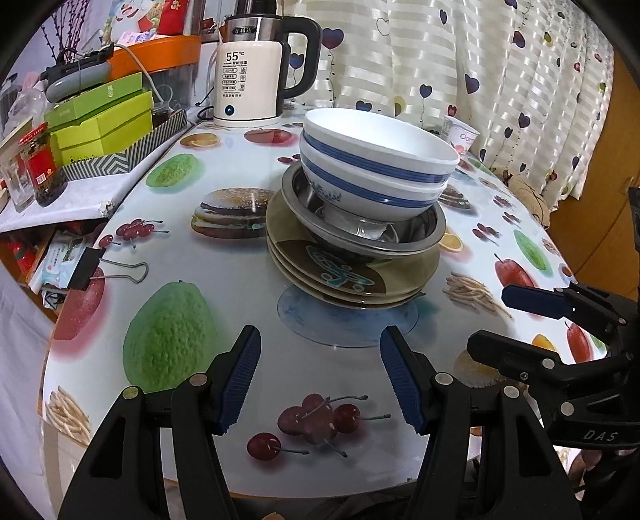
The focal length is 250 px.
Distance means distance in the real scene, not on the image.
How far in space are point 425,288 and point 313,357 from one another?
0.395ft

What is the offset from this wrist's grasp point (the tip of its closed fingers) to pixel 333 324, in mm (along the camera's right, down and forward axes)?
(11, 5, 42)

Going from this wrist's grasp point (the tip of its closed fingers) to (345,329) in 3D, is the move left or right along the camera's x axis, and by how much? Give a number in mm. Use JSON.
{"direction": "right", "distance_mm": 19}

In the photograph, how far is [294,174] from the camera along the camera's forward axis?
0.584 ft

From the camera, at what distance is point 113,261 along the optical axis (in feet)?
0.563

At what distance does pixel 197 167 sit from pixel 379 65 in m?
0.539

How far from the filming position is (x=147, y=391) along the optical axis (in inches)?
4.56

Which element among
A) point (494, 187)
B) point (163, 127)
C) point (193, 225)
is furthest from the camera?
point (494, 187)

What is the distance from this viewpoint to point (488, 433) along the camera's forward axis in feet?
0.180

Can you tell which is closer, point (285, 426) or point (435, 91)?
point (285, 426)

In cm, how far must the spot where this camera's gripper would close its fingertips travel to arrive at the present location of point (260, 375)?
4.9

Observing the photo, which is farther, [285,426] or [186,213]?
[186,213]

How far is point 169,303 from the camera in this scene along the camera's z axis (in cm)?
16.0

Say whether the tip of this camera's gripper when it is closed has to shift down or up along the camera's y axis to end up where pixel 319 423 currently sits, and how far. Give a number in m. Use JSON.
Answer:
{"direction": "down", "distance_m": 0.057}

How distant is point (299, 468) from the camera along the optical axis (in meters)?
0.106

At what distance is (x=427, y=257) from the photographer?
18.6 centimetres

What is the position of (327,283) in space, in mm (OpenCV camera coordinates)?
(6, 9, 153)

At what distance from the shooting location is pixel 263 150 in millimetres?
335

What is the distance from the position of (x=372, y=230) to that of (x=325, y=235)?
0.054m

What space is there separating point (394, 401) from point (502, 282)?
0.207 m

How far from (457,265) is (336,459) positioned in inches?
8.68

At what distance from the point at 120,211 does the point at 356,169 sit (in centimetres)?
26.6

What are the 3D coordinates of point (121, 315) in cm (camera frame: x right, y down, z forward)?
(-15.3, 3.6, 14.4)

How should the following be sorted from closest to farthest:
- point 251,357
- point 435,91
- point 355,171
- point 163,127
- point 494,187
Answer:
point 251,357 < point 355,171 < point 163,127 < point 494,187 < point 435,91

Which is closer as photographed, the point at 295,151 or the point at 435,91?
the point at 295,151

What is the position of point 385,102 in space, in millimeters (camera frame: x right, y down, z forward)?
(194, -477, 570)

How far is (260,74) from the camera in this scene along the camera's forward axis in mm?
329
